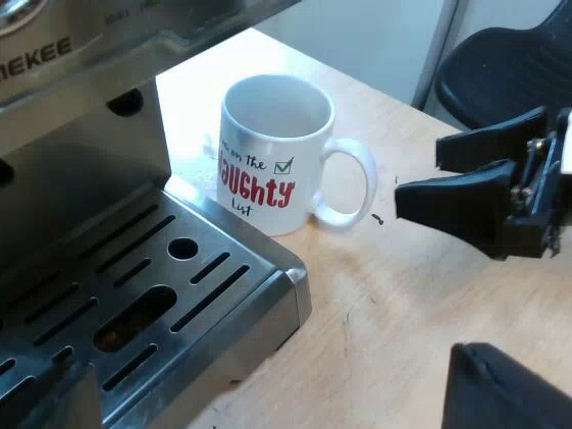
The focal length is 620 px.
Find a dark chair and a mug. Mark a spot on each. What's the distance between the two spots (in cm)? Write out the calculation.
Dark chair: at (510, 61), depth ≈ 104.6 cm
Mug: at (271, 153), depth ≈ 41.2 cm
Gap in the image plane ≈ 49.4 cm
Depth gap = 104.6 − 41.2 = 63.4 cm
Total distance = √(gap in the image plane² + depth gap²) = √(49.4² + 63.4²) = 80.4 cm
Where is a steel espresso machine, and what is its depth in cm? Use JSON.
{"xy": [21, 111], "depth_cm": 17.0}
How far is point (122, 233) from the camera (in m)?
0.38
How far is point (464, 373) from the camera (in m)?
0.11
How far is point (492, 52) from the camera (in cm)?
106.4
